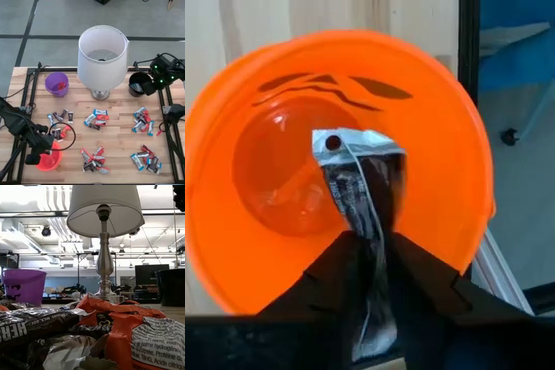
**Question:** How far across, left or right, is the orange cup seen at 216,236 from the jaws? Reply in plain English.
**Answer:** Measured left/right from the fingertips, the orange cup seen at 216,236 sits 6.8cm to the left.

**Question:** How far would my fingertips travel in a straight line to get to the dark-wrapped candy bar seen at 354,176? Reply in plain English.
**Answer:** Measured from the fingertips, the dark-wrapped candy bar seen at 354,176 is 2.6cm away.

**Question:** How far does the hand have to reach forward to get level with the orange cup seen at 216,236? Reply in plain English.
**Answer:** The gripper's remaining advance to be level with the orange cup seen at 216,236 is 3.9cm.

